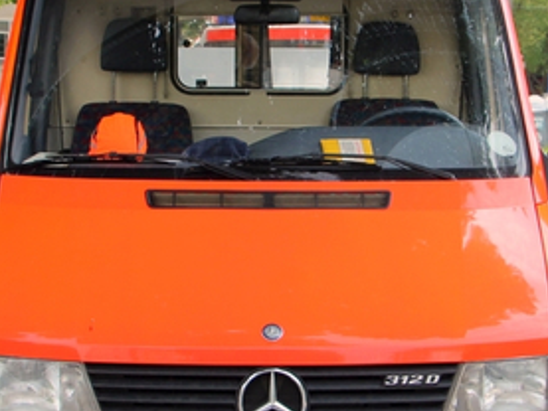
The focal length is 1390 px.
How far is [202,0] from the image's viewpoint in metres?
5.34

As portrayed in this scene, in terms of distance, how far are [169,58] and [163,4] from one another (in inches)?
14.9

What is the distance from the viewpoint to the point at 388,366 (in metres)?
4.07

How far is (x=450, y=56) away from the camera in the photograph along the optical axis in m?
5.26

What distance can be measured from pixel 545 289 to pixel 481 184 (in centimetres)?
49

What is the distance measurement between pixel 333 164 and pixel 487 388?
0.98 m

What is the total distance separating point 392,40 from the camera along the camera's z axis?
212 inches

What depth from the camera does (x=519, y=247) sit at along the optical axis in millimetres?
4422

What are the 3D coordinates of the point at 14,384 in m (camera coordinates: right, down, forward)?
(-0.78, 0.54, 4.15)

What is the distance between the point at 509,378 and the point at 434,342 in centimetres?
28

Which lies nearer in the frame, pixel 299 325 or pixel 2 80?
pixel 299 325

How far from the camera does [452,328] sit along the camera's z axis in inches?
163

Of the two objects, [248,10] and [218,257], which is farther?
[248,10]

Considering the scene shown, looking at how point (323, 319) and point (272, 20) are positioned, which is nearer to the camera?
point (323, 319)

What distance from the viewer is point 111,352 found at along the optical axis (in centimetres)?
405

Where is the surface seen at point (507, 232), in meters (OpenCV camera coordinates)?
(0.75, 0.09, 4.47)

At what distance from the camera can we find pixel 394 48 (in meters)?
5.40

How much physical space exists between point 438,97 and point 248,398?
1.66 metres

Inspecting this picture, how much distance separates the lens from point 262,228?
4374 millimetres

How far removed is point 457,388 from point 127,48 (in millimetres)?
2202

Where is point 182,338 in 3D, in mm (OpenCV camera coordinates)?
(-267, 391, 4049)
